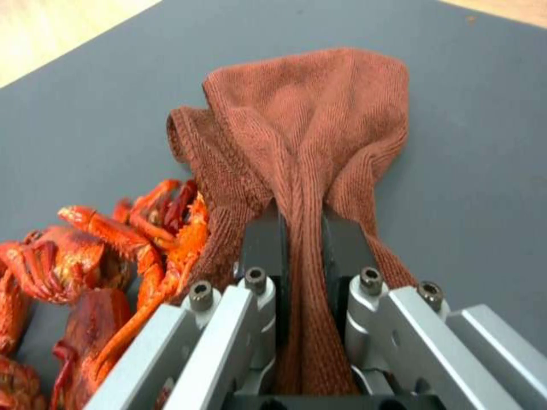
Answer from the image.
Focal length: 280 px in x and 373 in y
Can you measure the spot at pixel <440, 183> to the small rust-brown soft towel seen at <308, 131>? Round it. About 9 centimetres.
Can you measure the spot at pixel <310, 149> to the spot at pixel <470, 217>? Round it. About 10 centimetres.
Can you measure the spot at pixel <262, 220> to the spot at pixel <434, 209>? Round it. About 11 centimetres.
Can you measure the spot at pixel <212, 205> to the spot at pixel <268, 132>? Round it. About 4 centimetres.
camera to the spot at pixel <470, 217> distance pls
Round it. About 16 centimetres.
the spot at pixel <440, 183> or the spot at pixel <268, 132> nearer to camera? The spot at pixel <268, 132>.
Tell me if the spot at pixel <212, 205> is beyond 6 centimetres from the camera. Yes.
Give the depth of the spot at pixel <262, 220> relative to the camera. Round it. About 11 centimetres.
